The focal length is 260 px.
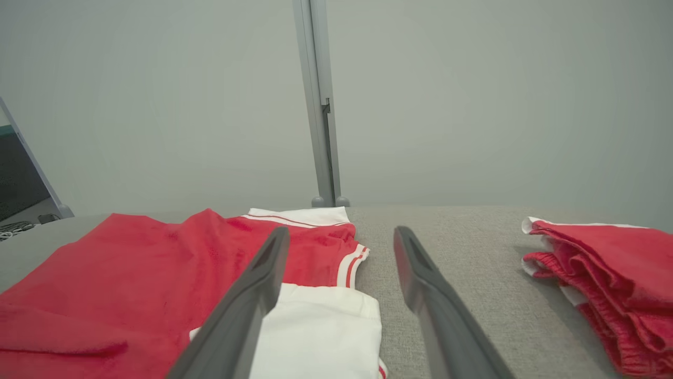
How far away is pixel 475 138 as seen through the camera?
62.2 centimetres

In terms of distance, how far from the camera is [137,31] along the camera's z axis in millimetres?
648

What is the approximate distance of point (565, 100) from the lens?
21.74 inches

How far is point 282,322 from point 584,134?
30.36 inches

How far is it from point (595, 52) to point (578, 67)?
40 mm

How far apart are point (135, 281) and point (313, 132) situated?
0.534 m

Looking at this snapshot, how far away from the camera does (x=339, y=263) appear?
0.242 m

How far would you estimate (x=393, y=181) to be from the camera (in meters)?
0.708

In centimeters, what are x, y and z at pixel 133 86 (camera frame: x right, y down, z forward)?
(-55.7, -33.6, 71.0)

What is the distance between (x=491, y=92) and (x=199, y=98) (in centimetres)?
73.3

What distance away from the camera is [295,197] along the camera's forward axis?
78.7 cm

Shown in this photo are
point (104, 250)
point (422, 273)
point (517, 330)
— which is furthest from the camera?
point (104, 250)

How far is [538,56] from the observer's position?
1.734 feet

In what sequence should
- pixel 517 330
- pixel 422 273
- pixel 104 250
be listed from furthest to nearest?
pixel 104 250 > pixel 517 330 > pixel 422 273

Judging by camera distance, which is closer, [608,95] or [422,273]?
[422,273]

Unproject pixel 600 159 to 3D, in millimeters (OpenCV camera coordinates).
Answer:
(639, -112, 587)

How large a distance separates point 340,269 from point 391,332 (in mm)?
66

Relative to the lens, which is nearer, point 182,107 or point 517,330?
point 517,330

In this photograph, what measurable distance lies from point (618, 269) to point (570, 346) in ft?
0.214

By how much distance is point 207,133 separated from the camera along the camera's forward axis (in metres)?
0.739

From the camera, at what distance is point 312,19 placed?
23.12 inches

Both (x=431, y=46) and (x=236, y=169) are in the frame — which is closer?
(x=431, y=46)

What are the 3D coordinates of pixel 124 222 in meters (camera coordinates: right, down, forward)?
(-0.295, 0.023, 0.361)
